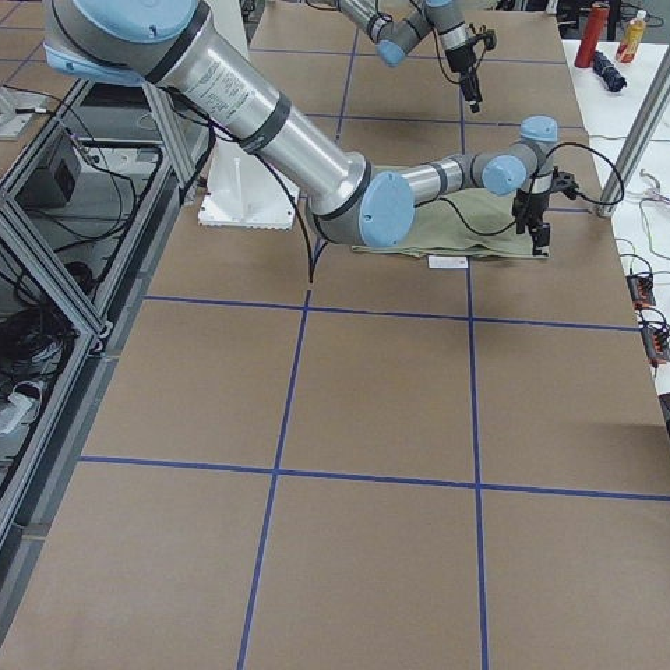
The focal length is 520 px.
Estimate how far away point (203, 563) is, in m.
0.925
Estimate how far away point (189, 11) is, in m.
0.558
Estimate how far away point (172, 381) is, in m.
1.135
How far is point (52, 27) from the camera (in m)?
0.624
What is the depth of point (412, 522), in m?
0.966
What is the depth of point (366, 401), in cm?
110.8
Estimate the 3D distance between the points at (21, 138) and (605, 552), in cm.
199.7
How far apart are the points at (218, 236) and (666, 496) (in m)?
1.204
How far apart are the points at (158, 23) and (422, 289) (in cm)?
85.0
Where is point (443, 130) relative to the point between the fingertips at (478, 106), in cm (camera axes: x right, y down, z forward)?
-7.0, -1.5, 21.5
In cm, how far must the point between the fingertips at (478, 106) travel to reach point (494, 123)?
25.3
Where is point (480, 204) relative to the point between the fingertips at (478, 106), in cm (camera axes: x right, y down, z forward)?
0.8, 27.7, -0.2
